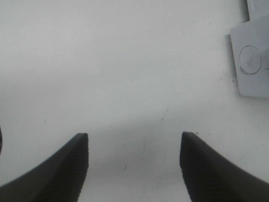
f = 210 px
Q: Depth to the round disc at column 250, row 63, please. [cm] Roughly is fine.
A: 26 cm
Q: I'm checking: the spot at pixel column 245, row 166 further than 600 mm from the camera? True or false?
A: false
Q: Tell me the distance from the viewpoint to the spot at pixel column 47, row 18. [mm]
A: 252 mm
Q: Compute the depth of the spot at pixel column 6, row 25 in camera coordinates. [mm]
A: 242 mm
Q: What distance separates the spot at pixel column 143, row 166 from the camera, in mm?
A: 286 mm
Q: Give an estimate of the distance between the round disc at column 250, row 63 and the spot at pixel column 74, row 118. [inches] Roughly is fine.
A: 9 in
